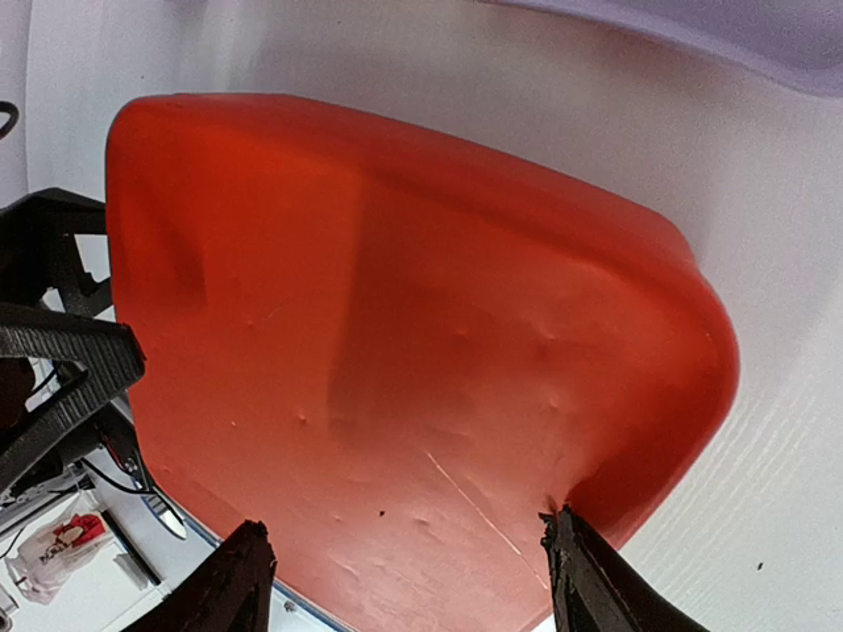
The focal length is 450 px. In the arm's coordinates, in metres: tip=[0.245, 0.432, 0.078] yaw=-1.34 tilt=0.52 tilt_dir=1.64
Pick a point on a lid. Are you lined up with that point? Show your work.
Lid: pixel (397, 303)
Spot straight below the gripper: (442, 502)
Error right in the image ≈ -0.009 m
Error up in the image ≈ 0.052 m
Image right, in the arm's axes = (cos(yaw), sin(yaw)) = (cos(-1.34), sin(-1.34)) = (0.229, -0.973)
Image up, in the arm's axes = (-sin(yaw), cos(yaw)) = (0.973, 0.229)
Move = error right × image right + error up × image up = -0.009 × (0.229, -0.973) + 0.052 × (0.973, 0.229) = (0.049, 0.021) m
Target = tip + move = (0.245, 0.432) + (0.049, 0.021) = (0.294, 0.453) m
Length of the move = √(0.049² + 0.021²) = 0.053 m
Lined up (within 0.02 m)? 0.053 ≥ 0.02, so no
